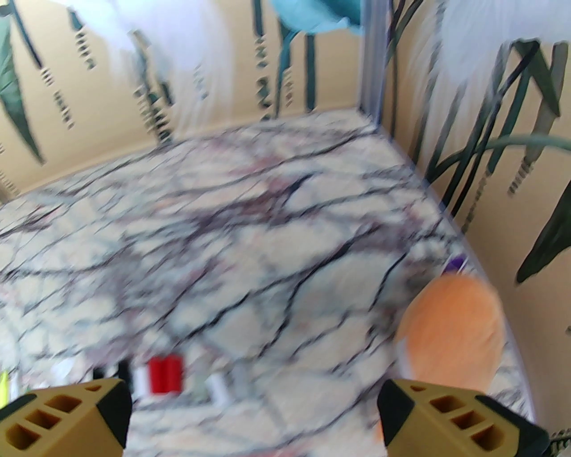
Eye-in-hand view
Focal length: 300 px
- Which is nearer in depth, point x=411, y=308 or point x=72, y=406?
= point x=72, y=406
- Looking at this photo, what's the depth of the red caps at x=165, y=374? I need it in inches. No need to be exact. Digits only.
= 10
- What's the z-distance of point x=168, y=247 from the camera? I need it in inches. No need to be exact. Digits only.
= 14
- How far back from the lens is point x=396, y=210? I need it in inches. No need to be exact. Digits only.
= 14
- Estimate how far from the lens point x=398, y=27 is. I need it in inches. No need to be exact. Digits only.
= 14
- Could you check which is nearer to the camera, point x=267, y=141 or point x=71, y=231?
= point x=71, y=231
